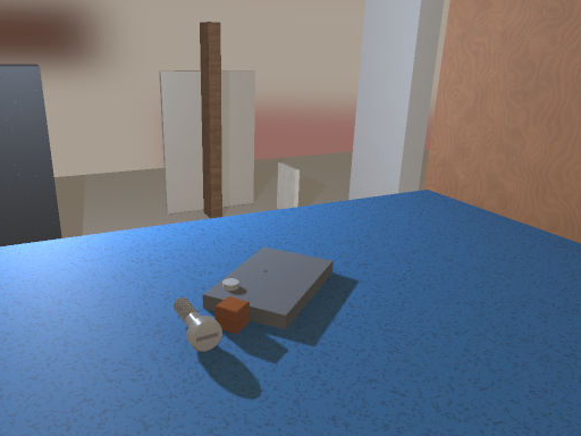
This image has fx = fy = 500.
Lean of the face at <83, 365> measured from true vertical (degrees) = 90
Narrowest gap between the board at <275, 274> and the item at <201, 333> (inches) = 1.0
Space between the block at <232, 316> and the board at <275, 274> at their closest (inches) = 0.2
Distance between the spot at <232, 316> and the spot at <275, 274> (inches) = 5.3
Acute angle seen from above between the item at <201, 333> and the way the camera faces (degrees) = 33
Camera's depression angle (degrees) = 19
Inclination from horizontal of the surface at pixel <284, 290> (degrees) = 0
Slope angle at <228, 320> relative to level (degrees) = 90
